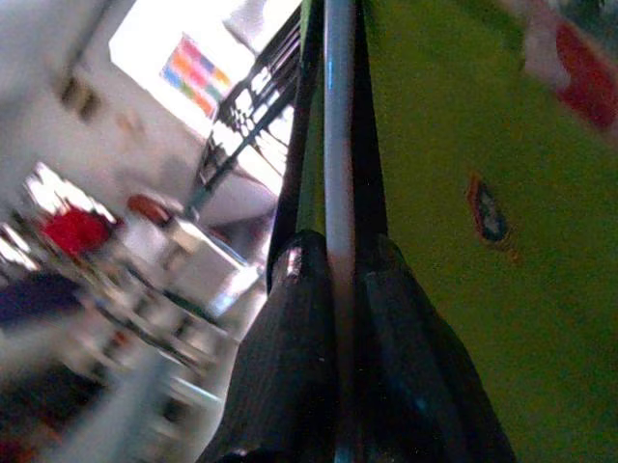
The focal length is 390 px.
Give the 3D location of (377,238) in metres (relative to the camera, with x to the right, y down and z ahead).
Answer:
(0.015, 0.003, 0.084)

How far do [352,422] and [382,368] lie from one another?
1.8 centimetres

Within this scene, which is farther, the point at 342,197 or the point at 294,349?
the point at 342,197

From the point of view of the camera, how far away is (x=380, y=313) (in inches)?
2.56

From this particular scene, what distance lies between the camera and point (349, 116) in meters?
0.09

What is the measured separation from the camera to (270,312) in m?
0.07

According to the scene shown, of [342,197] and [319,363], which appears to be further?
[342,197]

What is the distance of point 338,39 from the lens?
94mm

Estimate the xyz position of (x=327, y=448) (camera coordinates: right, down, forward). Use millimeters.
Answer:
(3, 35, 61)

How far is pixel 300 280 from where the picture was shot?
7.0cm

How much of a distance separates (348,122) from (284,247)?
3.2 cm

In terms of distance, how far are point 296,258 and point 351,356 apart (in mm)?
21

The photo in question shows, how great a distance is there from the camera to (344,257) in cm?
8.0

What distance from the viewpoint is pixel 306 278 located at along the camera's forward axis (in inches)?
2.78

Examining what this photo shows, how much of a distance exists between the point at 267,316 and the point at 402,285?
24 millimetres

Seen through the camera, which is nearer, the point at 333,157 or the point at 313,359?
the point at 313,359

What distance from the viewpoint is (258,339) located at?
0.06 metres
